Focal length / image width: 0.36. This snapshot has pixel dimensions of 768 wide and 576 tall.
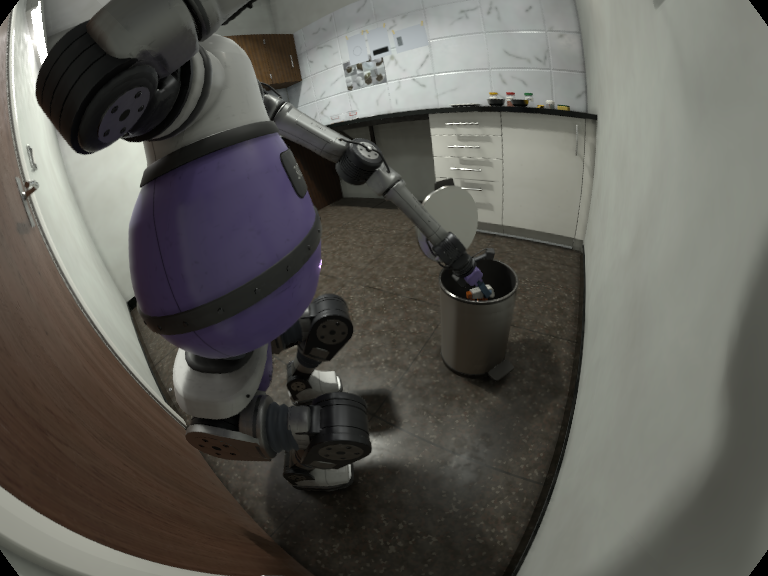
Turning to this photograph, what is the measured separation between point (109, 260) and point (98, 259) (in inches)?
12.11

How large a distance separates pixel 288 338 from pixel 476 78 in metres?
2.107

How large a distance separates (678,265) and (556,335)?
0.848 metres

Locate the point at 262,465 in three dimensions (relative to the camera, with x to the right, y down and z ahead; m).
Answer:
(-0.399, 0.583, 0.732)

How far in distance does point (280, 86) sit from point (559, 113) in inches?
106.49

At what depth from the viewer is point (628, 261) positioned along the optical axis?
1.552ft

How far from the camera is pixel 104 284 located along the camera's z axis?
1.097m

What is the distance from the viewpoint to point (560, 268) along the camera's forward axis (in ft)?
4.407

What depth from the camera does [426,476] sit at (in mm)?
663

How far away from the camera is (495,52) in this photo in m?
1.379

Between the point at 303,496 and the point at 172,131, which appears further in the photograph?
the point at 303,496

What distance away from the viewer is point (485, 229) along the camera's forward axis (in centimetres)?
179.5

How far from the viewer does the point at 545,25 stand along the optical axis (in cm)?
105.2

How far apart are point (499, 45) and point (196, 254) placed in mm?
2227

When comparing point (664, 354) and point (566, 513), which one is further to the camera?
point (566, 513)

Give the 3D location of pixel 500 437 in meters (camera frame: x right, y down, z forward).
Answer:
(0.353, 0.453, 0.715)

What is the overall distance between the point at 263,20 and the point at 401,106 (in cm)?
207.5

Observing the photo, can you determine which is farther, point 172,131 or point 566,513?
point 566,513

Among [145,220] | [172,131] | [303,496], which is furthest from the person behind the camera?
[303,496]

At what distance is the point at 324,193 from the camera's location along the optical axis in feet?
9.123

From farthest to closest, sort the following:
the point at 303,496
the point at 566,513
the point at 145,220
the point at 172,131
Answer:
the point at 303,496 → the point at 566,513 → the point at 145,220 → the point at 172,131

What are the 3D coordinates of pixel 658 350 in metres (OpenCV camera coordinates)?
(0.383, 0.087, 0.250)

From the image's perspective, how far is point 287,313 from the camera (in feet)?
1.289
